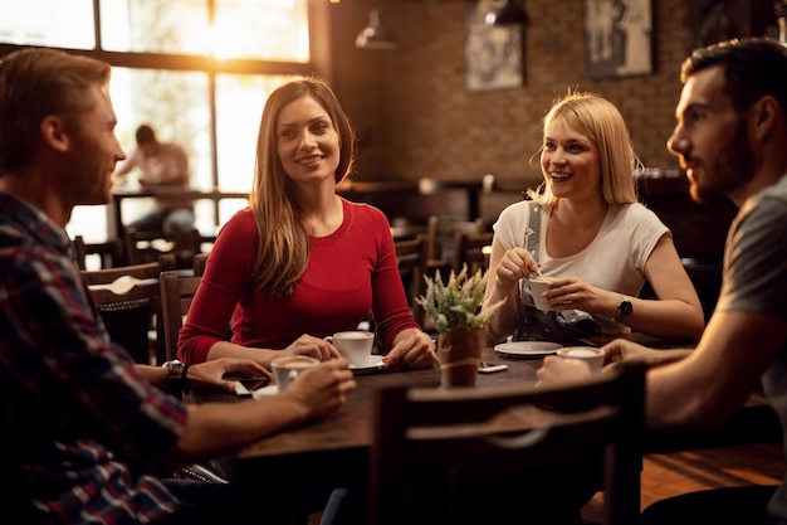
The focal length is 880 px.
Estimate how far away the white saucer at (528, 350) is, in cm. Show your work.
Edge pixels: (493, 347), (562, 347)
True span: about 15.4 cm
Span in pixels = 562 - 493 = 69 px
Distance = focal length * true span / span in pixels = 880 * 15.4 / 69 = 196.4 cm
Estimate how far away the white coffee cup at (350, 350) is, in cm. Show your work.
Edge pixels: (330, 341), (373, 341)
True span: about 8.9 cm
Span in pixels = 373 - 330 = 43 px
Distance = focal length * true span / span in pixels = 880 * 8.9 / 43 = 182.1 cm
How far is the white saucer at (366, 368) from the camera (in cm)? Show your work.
Edge pixels: (352, 372), (383, 357)
True span: about 7.1 cm
Span in pixels = sqrt((383 - 352)^2 + (372 - 357)^2) = 34 px
Distance = focal length * true span / span in pixels = 880 * 7.1 / 34 = 183.8 cm
